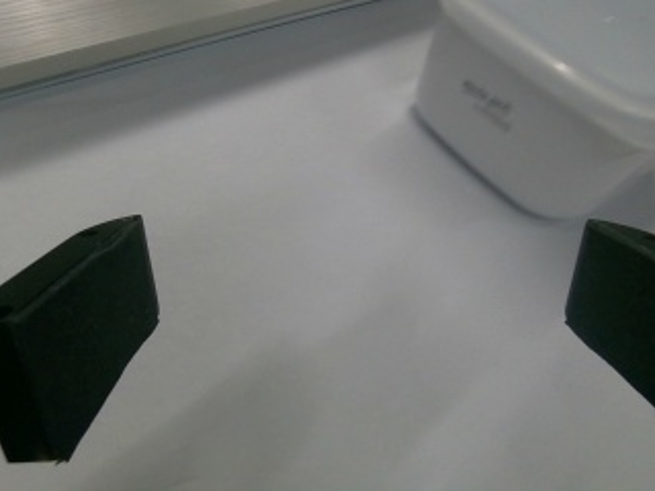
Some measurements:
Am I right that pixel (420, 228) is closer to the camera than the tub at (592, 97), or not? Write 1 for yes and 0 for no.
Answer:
0
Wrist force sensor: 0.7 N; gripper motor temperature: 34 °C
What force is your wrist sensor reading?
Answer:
0.7 N
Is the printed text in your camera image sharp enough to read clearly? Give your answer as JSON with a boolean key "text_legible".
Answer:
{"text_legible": false}
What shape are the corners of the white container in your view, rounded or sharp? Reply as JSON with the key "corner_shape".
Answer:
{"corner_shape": "rounded"}
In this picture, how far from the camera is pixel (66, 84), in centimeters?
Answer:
20.5
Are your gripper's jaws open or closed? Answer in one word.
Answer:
Open
